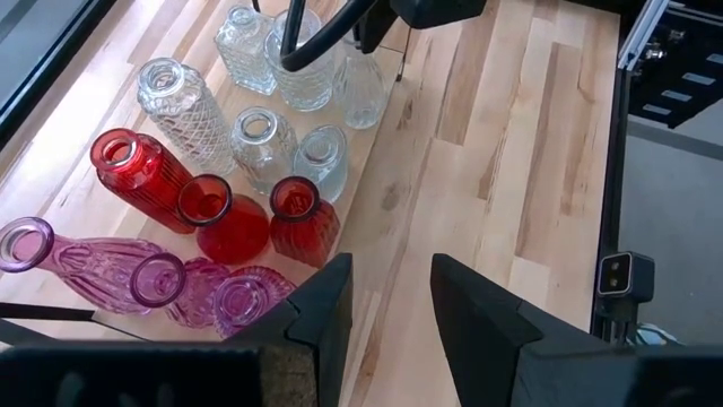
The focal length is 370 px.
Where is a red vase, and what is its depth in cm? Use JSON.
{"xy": [229, 218], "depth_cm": 30.5}
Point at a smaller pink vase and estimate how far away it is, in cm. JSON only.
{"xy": [257, 287], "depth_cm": 24.8}
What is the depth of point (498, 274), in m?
0.415
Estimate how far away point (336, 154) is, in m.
0.329
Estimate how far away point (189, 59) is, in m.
0.503
